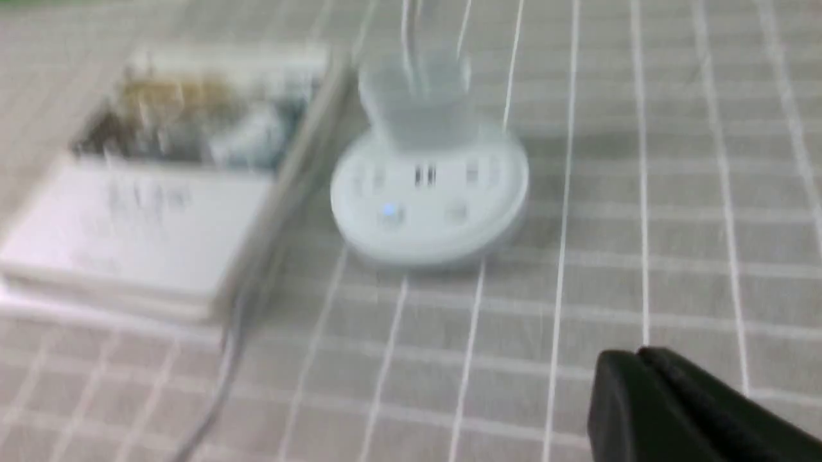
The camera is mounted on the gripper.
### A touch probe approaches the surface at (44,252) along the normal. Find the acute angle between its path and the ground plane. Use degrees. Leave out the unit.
90

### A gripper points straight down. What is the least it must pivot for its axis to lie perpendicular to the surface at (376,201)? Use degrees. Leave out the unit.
4

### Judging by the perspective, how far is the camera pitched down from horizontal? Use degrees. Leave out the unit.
52

